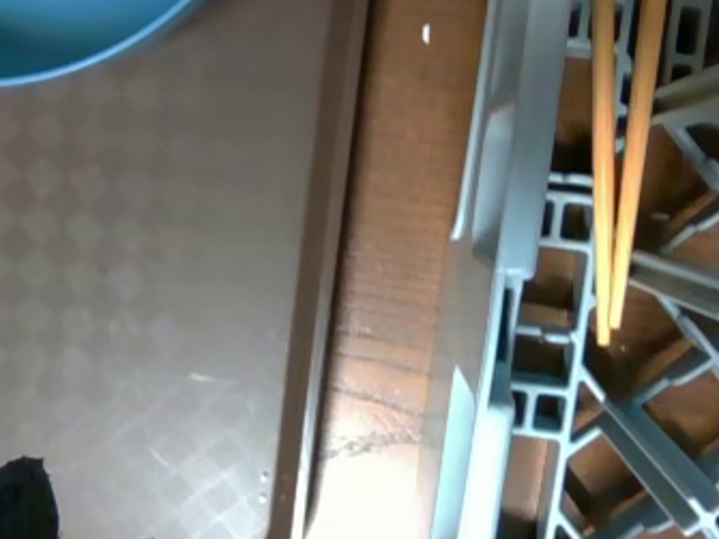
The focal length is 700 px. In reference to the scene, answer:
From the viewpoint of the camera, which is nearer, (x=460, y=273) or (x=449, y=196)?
(x=460, y=273)

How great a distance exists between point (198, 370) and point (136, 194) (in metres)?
0.070

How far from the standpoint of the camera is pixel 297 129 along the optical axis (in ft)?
0.829

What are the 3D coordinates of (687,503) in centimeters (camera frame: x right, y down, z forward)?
(8.0, 5.7, 16.7)

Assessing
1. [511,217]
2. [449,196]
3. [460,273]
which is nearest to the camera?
[511,217]

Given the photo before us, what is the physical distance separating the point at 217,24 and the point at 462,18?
88mm

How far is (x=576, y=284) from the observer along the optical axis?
0.810 feet

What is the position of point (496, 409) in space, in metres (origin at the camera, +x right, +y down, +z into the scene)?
(0.031, 0.032, 0.158)

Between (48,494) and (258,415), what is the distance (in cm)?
16.9

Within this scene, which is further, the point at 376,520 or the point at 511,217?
the point at 376,520

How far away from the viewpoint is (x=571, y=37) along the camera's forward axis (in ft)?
0.749

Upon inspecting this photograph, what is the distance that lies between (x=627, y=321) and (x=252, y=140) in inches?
5.98

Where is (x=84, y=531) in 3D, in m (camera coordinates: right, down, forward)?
(-0.108, 0.103, 0.277)

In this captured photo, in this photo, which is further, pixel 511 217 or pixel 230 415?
pixel 230 415

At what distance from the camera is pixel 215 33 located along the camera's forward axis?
251 millimetres

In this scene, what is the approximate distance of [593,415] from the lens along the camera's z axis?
0.814 feet

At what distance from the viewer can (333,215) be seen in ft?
0.797

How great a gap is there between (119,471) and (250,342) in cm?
7.4

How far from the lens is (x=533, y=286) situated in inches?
9.95

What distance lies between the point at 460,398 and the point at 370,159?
99mm

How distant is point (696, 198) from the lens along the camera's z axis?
0.245 m

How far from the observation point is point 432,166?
9.93 inches

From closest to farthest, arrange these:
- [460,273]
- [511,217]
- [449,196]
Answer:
[511,217]
[460,273]
[449,196]
